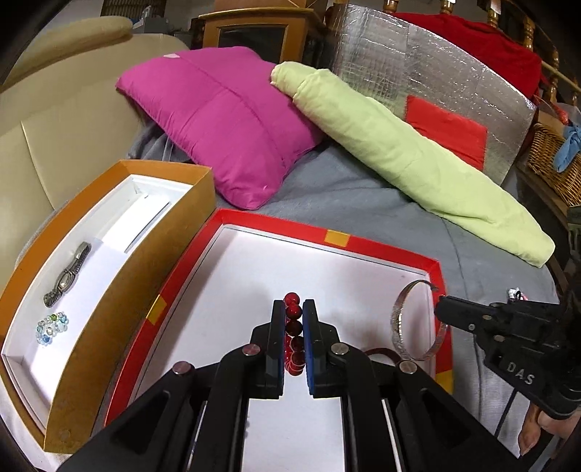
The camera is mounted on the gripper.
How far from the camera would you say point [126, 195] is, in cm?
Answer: 26.3 centimeters
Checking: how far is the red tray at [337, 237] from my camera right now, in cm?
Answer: 23.6 centimeters
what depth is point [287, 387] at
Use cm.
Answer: 15.2 centimeters
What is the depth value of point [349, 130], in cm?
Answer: 33.4 centimeters
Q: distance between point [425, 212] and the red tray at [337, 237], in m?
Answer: 0.271 meters
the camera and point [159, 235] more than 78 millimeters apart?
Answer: yes
